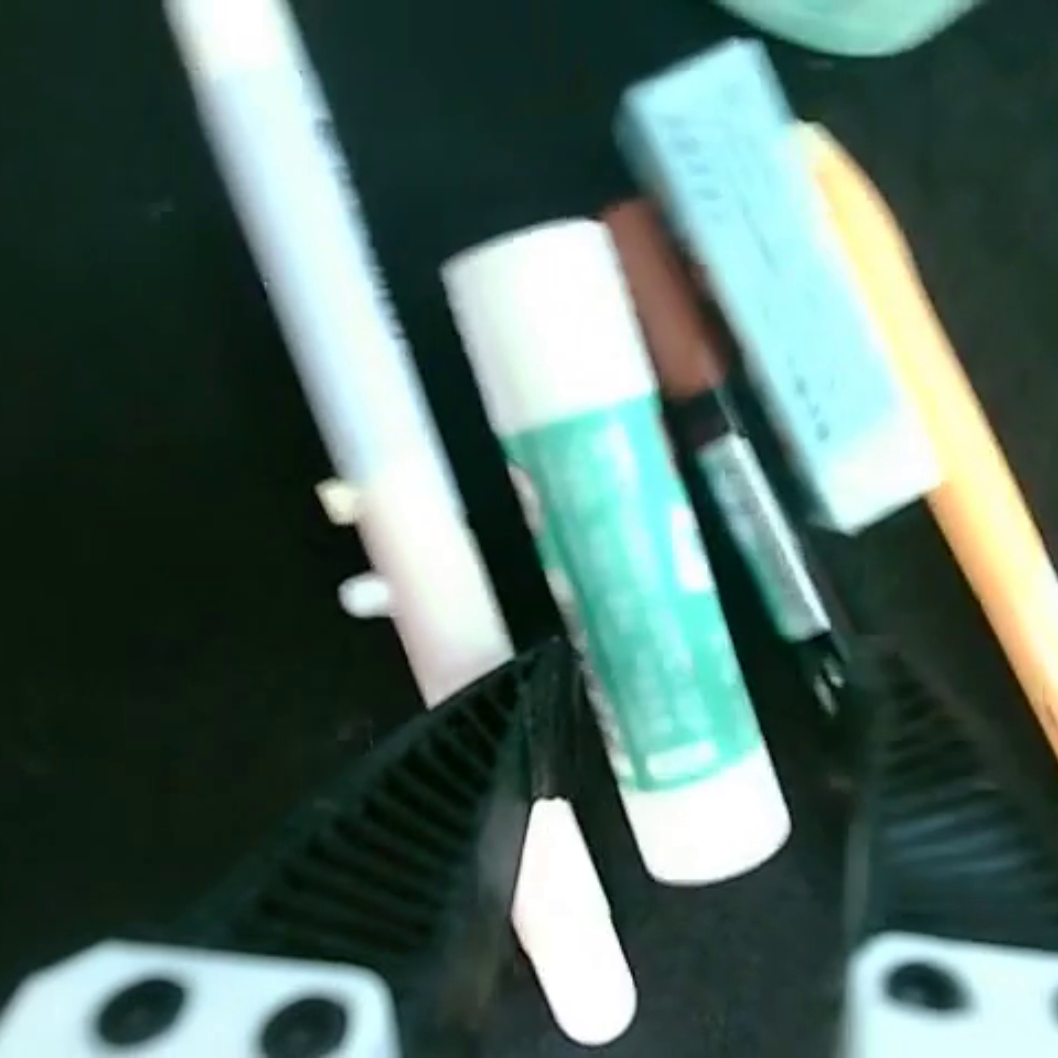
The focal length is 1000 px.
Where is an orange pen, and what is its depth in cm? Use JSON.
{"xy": [1015, 638], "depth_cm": 15.5}
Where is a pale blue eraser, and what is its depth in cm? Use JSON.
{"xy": [785, 285], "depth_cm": 13.9}
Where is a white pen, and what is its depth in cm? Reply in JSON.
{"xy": [333, 331], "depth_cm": 13.6}
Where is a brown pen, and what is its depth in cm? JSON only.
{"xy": [675, 331], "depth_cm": 14.4}
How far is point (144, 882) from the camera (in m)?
0.14
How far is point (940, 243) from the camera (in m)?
0.16
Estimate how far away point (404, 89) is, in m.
0.14
